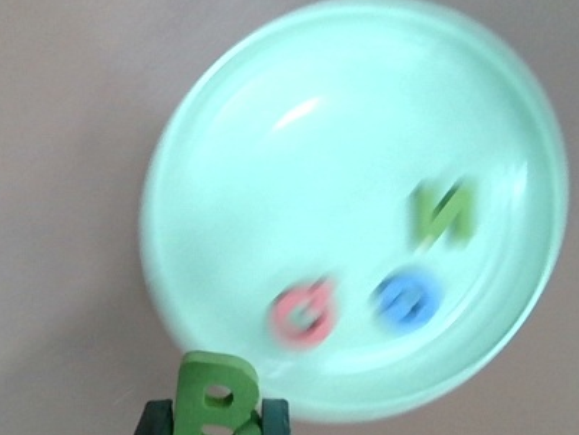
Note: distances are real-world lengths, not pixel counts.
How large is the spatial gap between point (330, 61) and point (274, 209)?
7.6 cm

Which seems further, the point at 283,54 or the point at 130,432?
the point at 130,432

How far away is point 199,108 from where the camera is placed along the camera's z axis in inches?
9.88

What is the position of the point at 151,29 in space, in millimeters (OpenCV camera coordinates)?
(-64, -88, 257)

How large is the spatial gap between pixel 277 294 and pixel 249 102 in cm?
9.7

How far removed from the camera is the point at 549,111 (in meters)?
0.29

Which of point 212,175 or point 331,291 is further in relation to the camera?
point 331,291

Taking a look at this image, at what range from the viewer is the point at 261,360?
28.7cm

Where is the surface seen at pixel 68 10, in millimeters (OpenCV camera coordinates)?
(-102, -95, 251)

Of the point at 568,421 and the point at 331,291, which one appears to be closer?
the point at 331,291

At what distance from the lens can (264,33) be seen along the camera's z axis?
9.43 inches

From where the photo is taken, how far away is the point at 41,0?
0.814 ft

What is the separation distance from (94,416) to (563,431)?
269mm

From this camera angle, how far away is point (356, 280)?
29.1cm

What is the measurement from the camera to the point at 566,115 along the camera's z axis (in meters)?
0.29

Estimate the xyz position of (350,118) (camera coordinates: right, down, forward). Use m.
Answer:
(0.029, -0.048, 0.273)

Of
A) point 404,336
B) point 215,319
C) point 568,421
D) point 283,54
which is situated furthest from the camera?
point 568,421

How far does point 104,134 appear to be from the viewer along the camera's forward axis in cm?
26.4

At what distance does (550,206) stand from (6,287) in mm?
275

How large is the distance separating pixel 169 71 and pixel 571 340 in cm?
26.1

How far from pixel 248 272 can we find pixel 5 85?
147mm

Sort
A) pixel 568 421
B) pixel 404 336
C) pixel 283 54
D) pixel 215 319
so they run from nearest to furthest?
pixel 283 54 → pixel 215 319 → pixel 404 336 → pixel 568 421

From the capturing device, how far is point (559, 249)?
1.003ft
